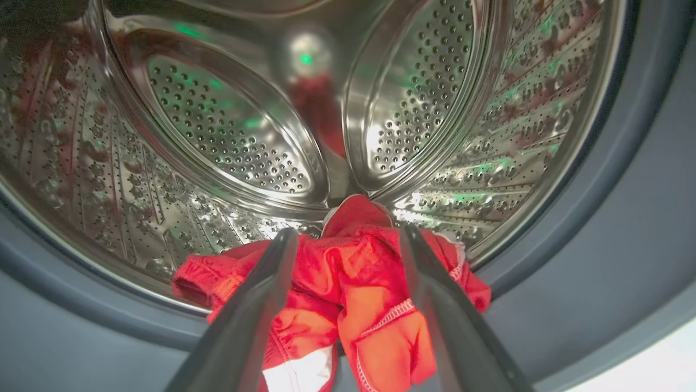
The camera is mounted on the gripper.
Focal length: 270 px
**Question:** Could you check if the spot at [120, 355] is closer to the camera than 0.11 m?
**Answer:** No.

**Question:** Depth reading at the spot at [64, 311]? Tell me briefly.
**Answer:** The camera is 0.145 m from the spot at [64, 311].

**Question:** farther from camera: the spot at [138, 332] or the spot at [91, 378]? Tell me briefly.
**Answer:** The spot at [138, 332] is deeper.

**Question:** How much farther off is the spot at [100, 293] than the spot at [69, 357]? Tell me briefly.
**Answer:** 0.034 m, approximately.

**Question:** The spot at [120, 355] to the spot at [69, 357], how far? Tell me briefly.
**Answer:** Roughly 0.024 m in a straight line.

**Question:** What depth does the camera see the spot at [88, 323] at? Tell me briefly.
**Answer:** 0.149 m, roughly.

